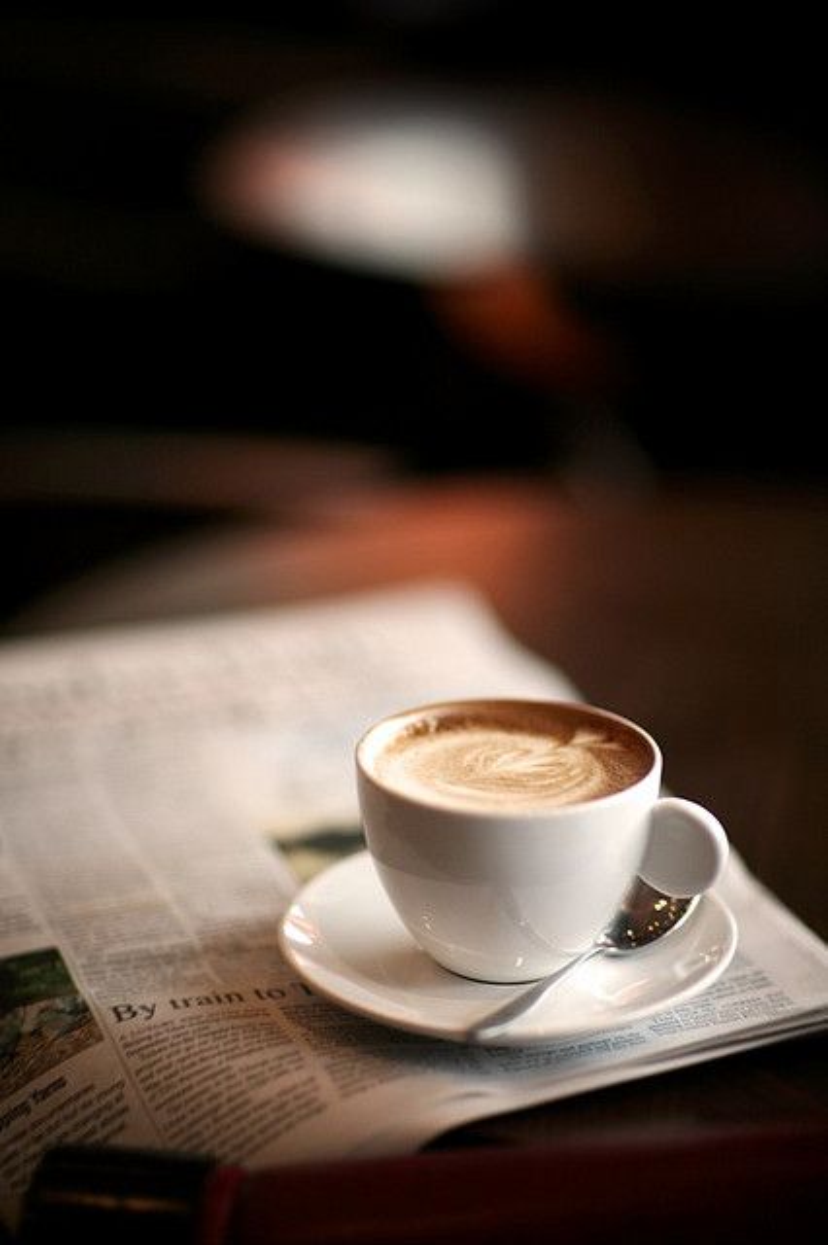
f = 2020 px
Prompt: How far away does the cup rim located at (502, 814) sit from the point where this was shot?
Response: 621 mm

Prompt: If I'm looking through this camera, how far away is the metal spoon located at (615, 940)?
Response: 666 mm

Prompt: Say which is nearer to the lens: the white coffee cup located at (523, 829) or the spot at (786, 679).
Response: the white coffee cup located at (523, 829)

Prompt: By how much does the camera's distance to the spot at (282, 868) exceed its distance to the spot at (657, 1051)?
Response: 140 mm

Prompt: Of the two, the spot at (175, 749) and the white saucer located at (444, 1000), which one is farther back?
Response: the spot at (175, 749)

